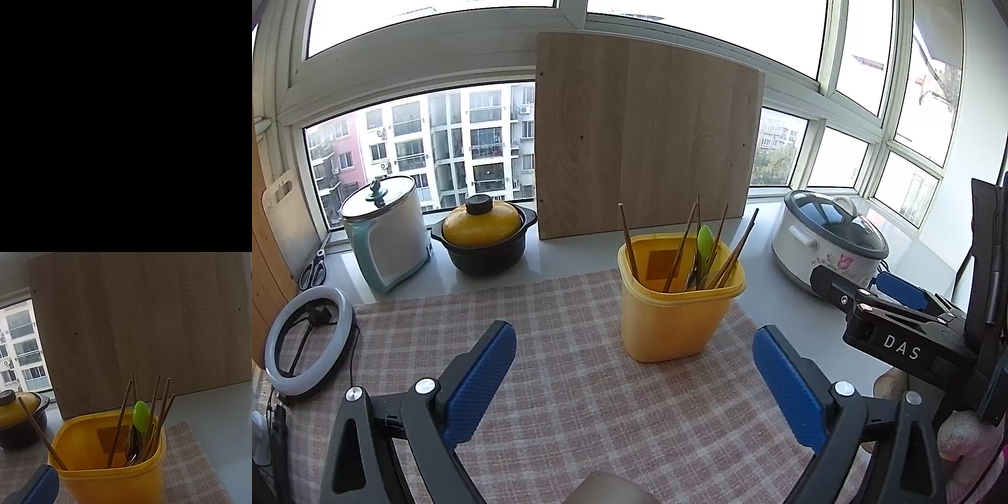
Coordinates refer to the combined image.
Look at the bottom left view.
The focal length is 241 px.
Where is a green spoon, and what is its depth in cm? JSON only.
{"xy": [142, 416], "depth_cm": 32.2}
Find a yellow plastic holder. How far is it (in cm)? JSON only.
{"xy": [115, 477], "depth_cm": 24.1}
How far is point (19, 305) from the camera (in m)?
0.55
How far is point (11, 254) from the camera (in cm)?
43.0
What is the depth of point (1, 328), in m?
0.57
